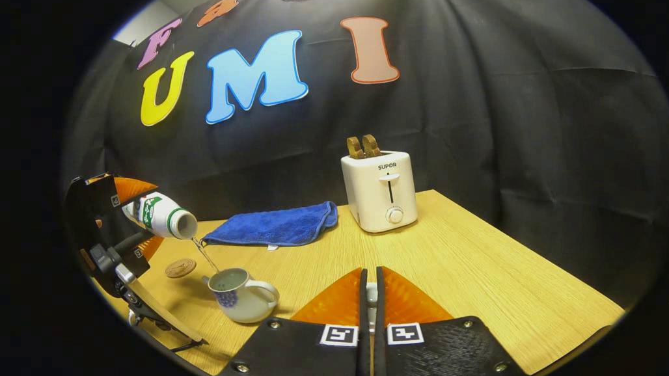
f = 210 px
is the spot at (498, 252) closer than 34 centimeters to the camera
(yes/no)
Yes.

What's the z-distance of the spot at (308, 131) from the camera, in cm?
62 centimeters.

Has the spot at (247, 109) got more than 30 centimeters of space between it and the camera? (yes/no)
Yes.

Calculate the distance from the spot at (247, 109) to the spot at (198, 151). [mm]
256 millimeters.

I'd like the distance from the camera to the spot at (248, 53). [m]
0.55 meters.

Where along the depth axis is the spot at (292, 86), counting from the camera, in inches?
23 inches.

